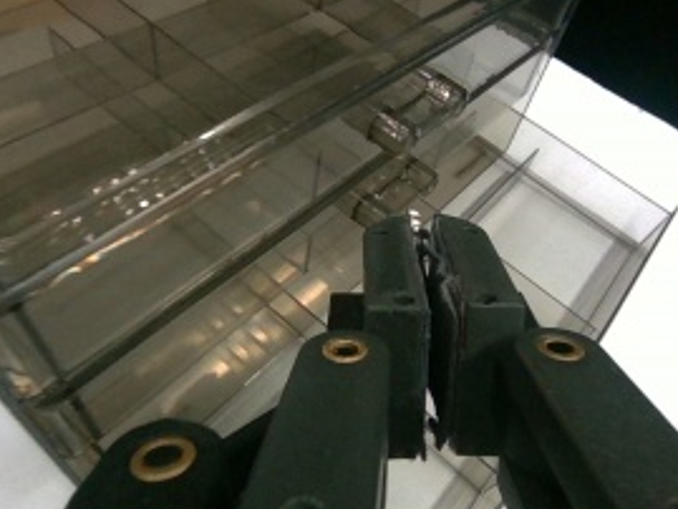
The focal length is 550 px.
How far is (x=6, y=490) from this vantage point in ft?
0.53

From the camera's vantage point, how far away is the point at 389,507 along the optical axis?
0.17m

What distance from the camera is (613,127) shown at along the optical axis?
1.004 ft

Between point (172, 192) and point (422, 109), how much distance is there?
0.260 ft

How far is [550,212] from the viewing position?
0.839ft

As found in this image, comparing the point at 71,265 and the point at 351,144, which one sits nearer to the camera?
the point at 71,265

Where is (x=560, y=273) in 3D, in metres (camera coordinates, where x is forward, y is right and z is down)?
(0.235, 0.097, 0.008)

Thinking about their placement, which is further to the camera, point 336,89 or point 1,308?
point 336,89

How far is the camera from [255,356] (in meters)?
0.19

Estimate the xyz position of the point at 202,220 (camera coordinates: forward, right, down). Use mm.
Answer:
(111, -27, -7)

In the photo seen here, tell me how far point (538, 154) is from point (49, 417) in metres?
0.23

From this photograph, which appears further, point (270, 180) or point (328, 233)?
point (328, 233)

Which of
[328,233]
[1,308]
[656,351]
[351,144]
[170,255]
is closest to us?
[1,308]

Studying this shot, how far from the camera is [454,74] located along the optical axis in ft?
0.54

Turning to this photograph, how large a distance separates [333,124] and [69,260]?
0.07 m

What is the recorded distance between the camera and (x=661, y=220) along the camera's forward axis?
23.6 cm

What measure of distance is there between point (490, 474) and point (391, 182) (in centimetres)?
10.1

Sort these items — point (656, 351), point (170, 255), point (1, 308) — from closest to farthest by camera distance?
point (1, 308) → point (170, 255) → point (656, 351)

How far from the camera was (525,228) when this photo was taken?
247 mm

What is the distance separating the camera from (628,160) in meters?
0.29

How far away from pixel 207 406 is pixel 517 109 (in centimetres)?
18.4

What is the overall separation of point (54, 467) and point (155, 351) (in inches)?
2.72

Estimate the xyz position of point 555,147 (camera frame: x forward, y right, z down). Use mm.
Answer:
(247, 100, -50)
